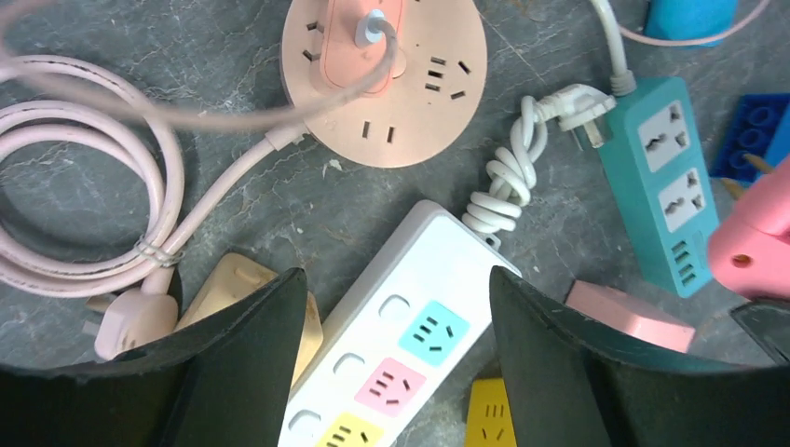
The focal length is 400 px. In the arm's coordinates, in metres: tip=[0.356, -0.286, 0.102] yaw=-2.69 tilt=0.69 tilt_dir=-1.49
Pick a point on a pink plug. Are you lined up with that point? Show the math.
Pink plug: pixel (750, 241)
Spot straight below the gripper: (352, 219)
Gap right in the image ≈ 0.115 m
Gap up in the image ≈ 0.014 m (measured in the arm's xy plane; from this camera angle, the point appears below the landing spot)
Image right, in the arm's axes = (cos(yaw), sin(yaw)) = (cos(-2.69), sin(-2.69)) = (-0.900, -0.436)
Image up, in the arm's axes = (-sin(yaw), cos(yaw)) = (0.436, -0.900)
Move = gap right × image right + gap up × image up = 0.115 × (-0.900, -0.436) + 0.014 × (0.436, -0.900) = (-0.097, -0.063) m
Target = tip + move = (0.356, -0.286) + (-0.097, -0.063) = (0.259, -0.349) m
Length of the move = √((-0.097)² + (-0.063)²) = 0.116 m
Lined up (within 0.02 m)? 0.116 ≥ 0.02, so no
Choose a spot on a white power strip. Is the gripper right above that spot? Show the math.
White power strip: pixel (407, 321)
Spot straight below the gripper: (352, 219)
Gap right in the image ≈ 0.025 m
Gap up in the image ≈ -0.056 m
Image right, in the arm's axes = (cos(yaw), sin(yaw)) = (cos(-2.69), sin(-2.69)) = (-0.900, -0.436)
Image up, in the arm's axes = (-sin(yaw), cos(yaw)) = (0.436, -0.900)
Move = gap right × image right + gap up × image up = 0.025 × (-0.900, -0.436) + (-0.056) × (0.436, -0.900) = (-0.047, 0.040) m
Target = tip + move = (0.356, -0.286) + (-0.047, 0.040) = (0.309, -0.246) m
Length of the move = √((-0.047)² + 0.040²) = 0.062 m
Lined up (within 0.02 m)? 0.062 ≥ 0.02, so no
